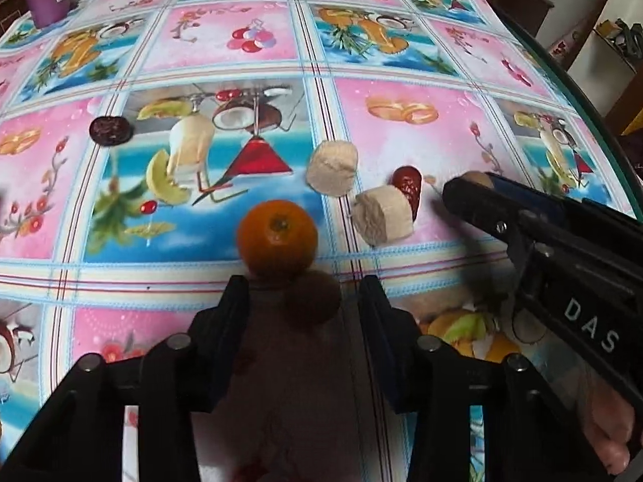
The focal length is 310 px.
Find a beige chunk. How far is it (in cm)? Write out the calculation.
Location: (382, 212)
Edge pixels: (373, 188), (389, 241)
Span in pixels = sqrt((389 - 373)**2 + (241 - 188)**2) = 55 px
Actual span ~ 2.3 cm
Depth = focal length * actual span / span in pixels = 310 * 2.3 / 55 = 13.0 cm
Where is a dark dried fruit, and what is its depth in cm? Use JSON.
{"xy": [108, 130], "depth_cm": 15.0}
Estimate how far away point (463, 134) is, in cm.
19.1
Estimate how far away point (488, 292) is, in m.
0.133
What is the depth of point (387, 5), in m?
0.300
